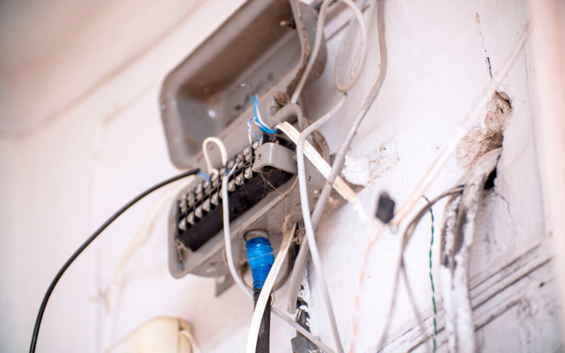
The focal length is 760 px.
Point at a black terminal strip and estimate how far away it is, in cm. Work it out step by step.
Pixel: (239, 197)
Edges: (175, 235), (292, 145)
Apparent span = √((292 − 175)² + (235 − 145)²) = 148 px
Real span ≈ 12.3 cm
Distance from the camera = focal length × real span / apparent span = 760 × 12.3 / 148 = 63.2 cm
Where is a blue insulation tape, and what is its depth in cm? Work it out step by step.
Pixel: (259, 260)
Edges: (259, 238), (260, 289)
Apparent span = √((260 − 259)² + (289 − 238)²) = 51 px
Real span ≈ 4.1 cm
Distance from the camera = focal length × real span / apparent span = 760 × 4.1 / 51 = 61.1 cm
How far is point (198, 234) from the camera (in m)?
0.647
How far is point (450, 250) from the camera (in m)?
0.532
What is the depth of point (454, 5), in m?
0.628
